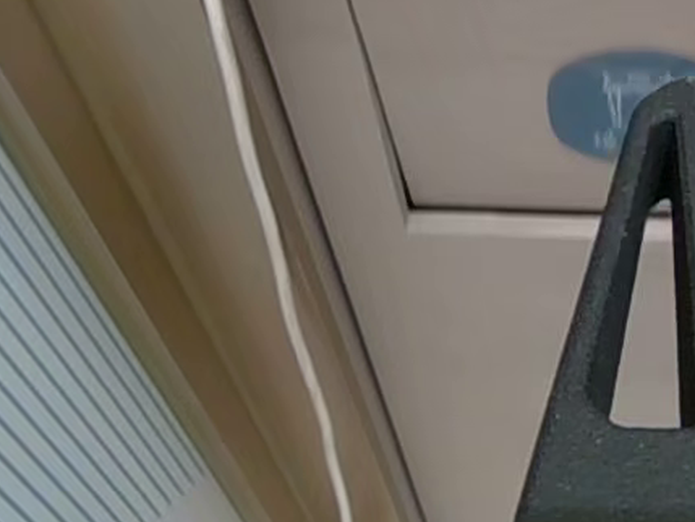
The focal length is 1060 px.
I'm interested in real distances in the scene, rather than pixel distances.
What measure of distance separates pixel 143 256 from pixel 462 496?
49.3cm

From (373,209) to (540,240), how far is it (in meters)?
0.104

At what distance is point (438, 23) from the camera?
20.54 inches

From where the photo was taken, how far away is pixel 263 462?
81.1 centimetres

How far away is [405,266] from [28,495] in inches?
10.08

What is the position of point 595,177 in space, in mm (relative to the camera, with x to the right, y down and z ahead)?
(146, -49, 614)

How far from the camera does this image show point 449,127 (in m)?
0.597

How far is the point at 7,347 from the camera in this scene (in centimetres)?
53.0

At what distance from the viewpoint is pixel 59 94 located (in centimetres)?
50.9

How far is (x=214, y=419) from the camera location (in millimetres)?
722

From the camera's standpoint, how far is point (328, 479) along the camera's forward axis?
851 millimetres

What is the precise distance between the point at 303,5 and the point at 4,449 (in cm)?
24.6

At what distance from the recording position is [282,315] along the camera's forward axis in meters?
0.675

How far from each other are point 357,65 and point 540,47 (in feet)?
0.314

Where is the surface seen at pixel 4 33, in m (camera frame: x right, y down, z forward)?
(-0.135, -0.093, 0.463)

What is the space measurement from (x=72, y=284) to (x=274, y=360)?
190 mm

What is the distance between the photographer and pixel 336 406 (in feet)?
2.556

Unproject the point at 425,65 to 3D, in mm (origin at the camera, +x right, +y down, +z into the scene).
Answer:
(41, -102, 552)
